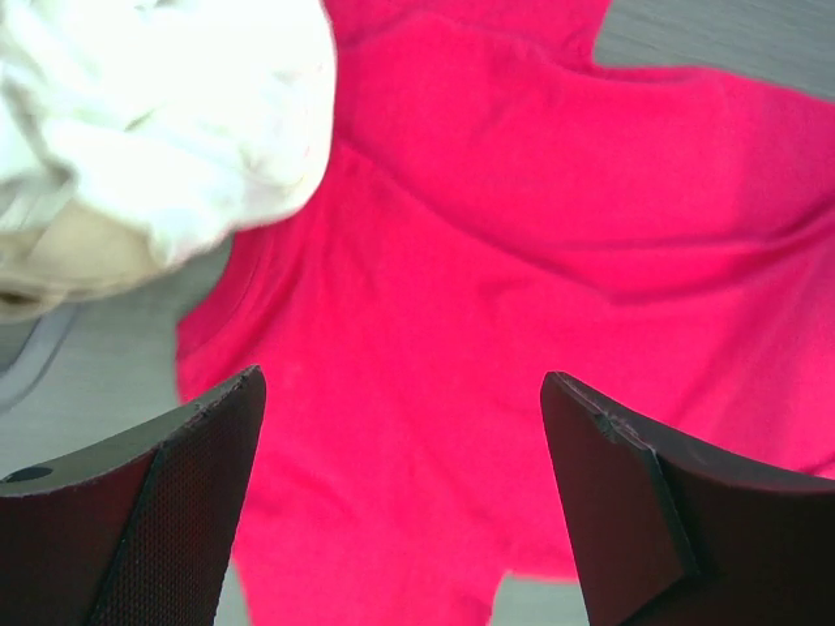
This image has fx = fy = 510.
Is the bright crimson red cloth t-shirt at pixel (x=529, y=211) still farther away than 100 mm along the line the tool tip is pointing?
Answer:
yes
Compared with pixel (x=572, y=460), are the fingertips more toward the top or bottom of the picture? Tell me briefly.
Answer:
The fingertips are nearer the top of the picture than pixel (x=572, y=460).
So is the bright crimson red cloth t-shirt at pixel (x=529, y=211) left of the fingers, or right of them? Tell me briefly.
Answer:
The answer is right.
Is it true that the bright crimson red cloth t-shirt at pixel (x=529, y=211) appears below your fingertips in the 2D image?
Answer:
No.
